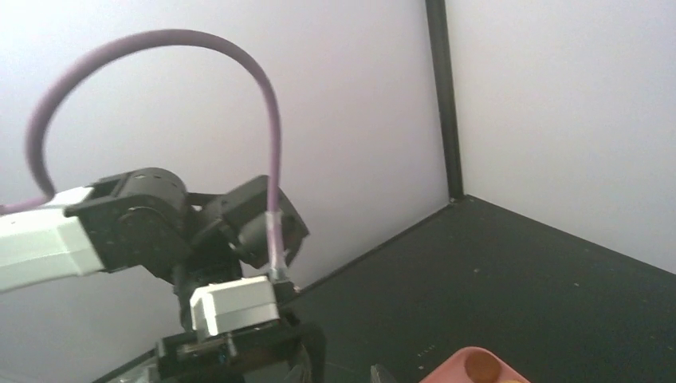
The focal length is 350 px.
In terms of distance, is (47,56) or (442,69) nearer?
(47,56)

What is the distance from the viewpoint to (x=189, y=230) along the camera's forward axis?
0.266 m

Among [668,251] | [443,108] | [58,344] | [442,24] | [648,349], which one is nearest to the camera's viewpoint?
[648,349]

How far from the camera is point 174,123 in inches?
22.16

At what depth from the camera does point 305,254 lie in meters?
0.751

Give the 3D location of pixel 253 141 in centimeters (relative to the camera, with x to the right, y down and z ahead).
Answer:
(-14.7, -9.3, 63.2)

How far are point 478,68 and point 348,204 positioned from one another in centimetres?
39.4

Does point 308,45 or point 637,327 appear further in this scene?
point 308,45

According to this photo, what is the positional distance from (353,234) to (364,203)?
0.245ft

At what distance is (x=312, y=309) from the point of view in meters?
0.666

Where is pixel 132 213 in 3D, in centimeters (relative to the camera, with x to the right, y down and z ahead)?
(-13.9, 1.4, 23.6)

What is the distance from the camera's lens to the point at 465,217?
0.803 metres

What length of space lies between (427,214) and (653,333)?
0.493 metres

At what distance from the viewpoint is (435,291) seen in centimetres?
63.0

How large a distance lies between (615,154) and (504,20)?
298 millimetres

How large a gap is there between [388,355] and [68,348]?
0.561 meters

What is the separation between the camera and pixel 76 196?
25.1cm

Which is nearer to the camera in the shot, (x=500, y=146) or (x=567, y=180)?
(x=567, y=180)

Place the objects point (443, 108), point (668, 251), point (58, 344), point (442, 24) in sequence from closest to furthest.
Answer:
point (668, 251) → point (58, 344) → point (442, 24) → point (443, 108)

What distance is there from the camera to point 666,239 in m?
0.540

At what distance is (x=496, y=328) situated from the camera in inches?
21.01

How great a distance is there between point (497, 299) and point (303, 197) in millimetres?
402

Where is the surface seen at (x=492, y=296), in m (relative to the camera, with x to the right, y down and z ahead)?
(0.271, 0.178, 0.588)
